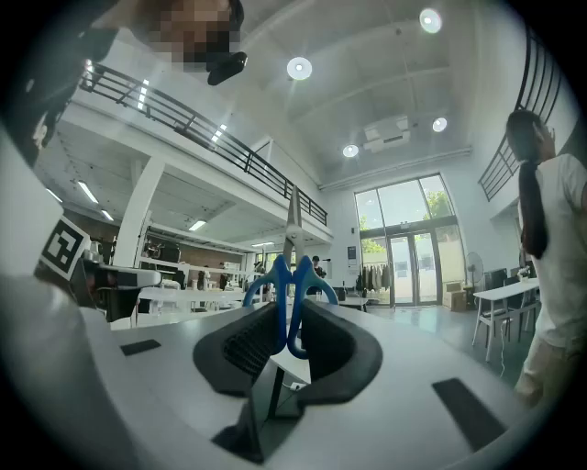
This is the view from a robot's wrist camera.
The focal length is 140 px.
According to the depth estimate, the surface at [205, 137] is 202 cm from the camera.
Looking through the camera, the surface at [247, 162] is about 259 cm away.
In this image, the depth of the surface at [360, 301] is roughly 191 cm.
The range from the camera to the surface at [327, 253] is 504 cm.
